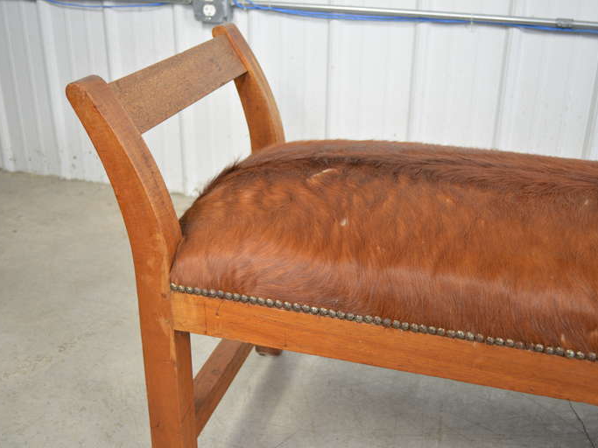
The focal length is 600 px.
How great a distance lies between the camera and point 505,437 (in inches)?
46.0

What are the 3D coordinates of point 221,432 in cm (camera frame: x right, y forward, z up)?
(-15, 118, -41)

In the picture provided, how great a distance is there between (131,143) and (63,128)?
1.84m

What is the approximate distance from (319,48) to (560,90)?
0.78 m

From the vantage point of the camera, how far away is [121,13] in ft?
7.12

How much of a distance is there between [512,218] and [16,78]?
222 centimetres

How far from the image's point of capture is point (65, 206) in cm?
225

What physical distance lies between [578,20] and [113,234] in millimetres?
1598

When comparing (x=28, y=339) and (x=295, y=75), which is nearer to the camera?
(x=28, y=339)

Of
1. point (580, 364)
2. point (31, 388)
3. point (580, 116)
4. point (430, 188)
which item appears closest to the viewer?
point (580, 364)

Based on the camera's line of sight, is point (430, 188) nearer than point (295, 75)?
Yes

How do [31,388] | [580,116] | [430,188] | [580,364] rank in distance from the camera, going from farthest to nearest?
1. [580,116]
2. [31,388]
3. [430,188]
4. [580,364]

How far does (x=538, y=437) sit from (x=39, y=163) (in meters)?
2.18

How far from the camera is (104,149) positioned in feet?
2.50

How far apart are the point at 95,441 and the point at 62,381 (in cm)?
21

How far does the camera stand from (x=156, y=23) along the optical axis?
2138 millimetres

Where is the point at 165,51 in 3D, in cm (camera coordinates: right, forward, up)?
(-48, 217, 62)

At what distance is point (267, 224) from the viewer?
830 millimetres

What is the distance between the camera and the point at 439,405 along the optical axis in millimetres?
1258

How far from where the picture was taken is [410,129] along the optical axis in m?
2.03

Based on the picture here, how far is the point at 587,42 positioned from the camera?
1.79 meters

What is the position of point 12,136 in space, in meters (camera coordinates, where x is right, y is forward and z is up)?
(-1.20, 2.55, 0.37)
